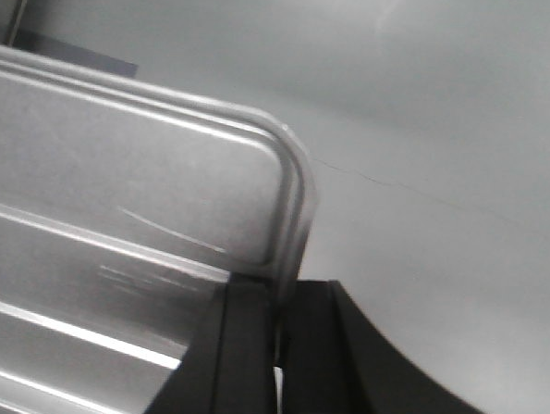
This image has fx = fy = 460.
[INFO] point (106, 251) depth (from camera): 13.1 centimeters.
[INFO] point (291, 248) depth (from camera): 11.5 centimeters.
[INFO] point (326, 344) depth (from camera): 9.3 centimeters.
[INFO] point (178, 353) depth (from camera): 14.3 centimeters.
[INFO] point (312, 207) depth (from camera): 11.3 centimeters.
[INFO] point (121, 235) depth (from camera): 12.8 centimeters.
